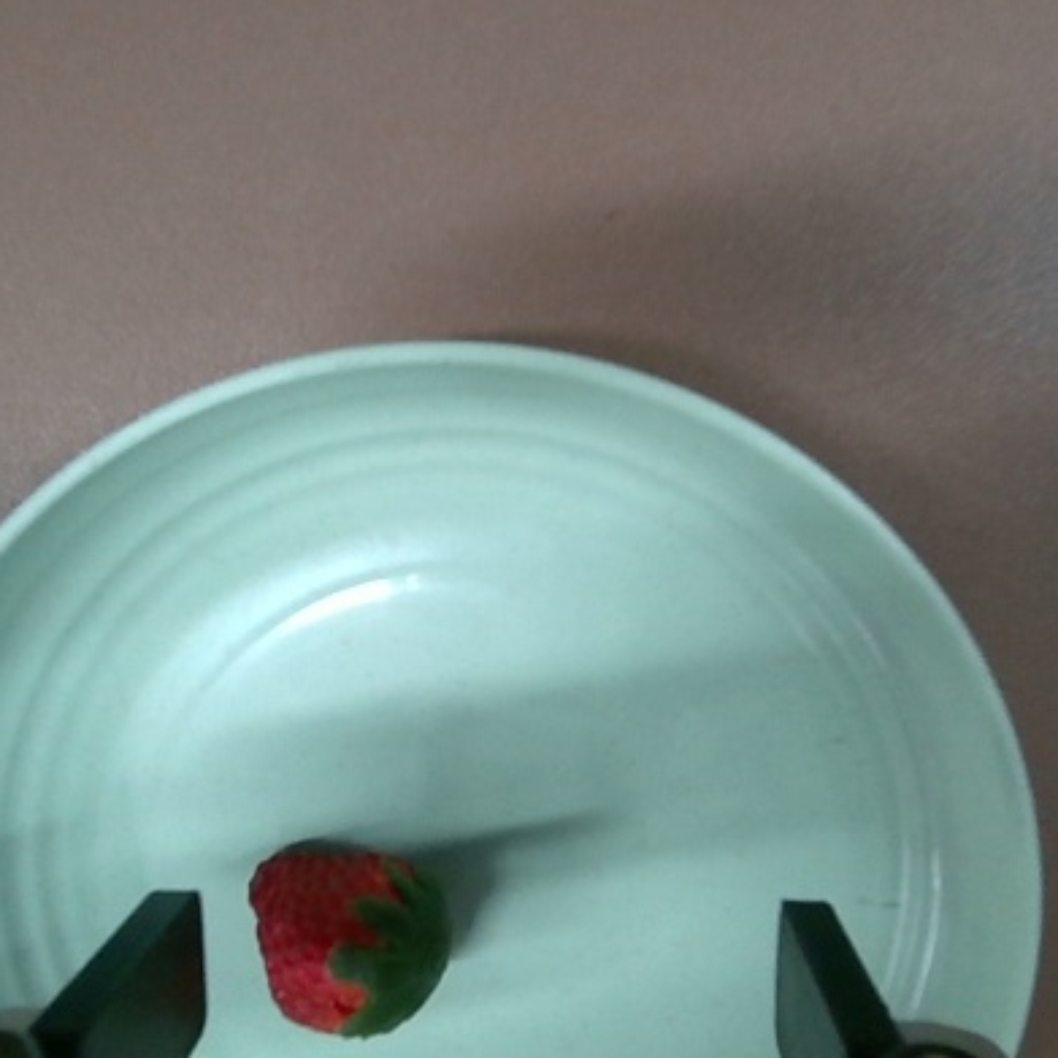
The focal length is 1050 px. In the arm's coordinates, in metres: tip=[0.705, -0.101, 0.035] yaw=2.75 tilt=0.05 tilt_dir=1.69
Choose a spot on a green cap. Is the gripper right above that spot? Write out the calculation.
Green cap: pixel (401, 953)
Spot straight below the gripper: (498, 878)
Offset right in the picture ≈ -0.016 m
Offset up in the picture ≈ -0.003 m
Picture right, in the arm's axes = (cos(yaw), sin(yaw)) = (cos(2.75), sin(2.75)) = (-0.924, 0.382)
Picture up, in the arm's axes = (-sin(yaw), cos(yaw)) = (-0.382, -0.924)
Move = offset right · picture right + offset up · picture up = -0.016 · (-0.924, 0.382) + (-0.003) · (-0.382, -0.924) = (0.016, -0.003) m
New position = tip + move = (0.705, -0.101) + (0.016, -0.003) = (0.721, -0.104) m
Length of the move = √(0.016² + (-0.003)²) = 0.016 m
Lined up (within 0.02 m)? 0.016 < 0.02, so yes
